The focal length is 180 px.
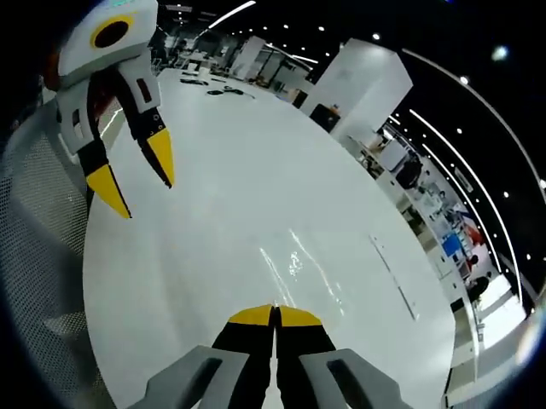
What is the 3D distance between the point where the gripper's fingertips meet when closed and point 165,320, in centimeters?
12.6

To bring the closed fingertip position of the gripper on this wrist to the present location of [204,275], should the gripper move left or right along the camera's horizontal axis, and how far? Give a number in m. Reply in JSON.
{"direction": "left", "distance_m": 0.090}

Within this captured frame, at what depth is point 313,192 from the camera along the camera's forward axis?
0.440 metres

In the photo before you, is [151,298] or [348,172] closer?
[151,298]

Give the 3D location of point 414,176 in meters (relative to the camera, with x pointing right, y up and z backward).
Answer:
(1.796, 0.546, -1.741)

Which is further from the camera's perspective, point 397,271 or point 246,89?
point 246,89

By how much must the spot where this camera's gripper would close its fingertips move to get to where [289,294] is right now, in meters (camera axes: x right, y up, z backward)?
(0.010, -0.045, -0.098)

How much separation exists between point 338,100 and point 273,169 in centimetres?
254.7

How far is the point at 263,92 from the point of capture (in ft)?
4.156

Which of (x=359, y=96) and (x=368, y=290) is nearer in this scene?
(x=368, y=290)

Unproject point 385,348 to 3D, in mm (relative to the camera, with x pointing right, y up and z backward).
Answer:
(212, -247, -226)

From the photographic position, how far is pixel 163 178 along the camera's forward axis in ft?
0.418

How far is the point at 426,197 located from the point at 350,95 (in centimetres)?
172.9

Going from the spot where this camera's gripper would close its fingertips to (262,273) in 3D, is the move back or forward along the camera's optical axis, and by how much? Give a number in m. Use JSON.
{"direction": "forward", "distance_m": 0.100}

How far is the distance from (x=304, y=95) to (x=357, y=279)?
334.7 cm

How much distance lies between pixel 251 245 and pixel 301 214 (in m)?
0.145

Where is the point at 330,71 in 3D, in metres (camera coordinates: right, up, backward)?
(0.930, 2.430, -2.087)

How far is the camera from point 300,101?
2722 millimetres

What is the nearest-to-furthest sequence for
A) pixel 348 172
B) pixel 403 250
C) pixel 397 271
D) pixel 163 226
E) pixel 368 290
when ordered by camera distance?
pixel 163 226 < pixel 368 290 < pixel 397 271 < pixel 403 250 < pixel 348 172

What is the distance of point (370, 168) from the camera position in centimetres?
365.5

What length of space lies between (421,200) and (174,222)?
2438mm

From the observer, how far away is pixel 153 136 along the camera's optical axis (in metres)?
0.108

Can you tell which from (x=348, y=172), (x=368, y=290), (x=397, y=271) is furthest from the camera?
(x=348, y=172)

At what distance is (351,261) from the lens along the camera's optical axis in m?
0.341

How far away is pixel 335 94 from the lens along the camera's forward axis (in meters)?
2.122

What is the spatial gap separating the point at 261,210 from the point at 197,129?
0.924 feet

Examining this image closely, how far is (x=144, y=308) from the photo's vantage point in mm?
128
